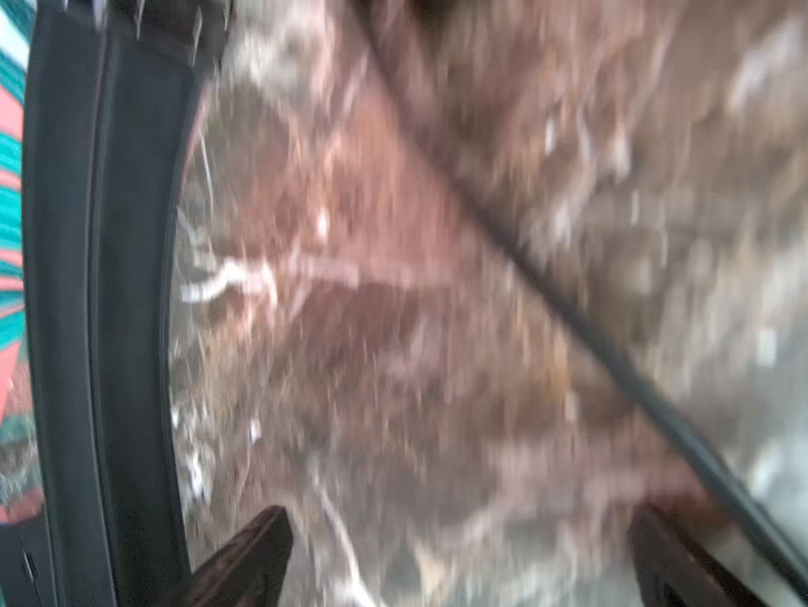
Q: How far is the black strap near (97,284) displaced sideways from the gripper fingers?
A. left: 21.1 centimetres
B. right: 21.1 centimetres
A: A.
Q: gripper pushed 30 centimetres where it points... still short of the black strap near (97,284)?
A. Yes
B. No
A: B.
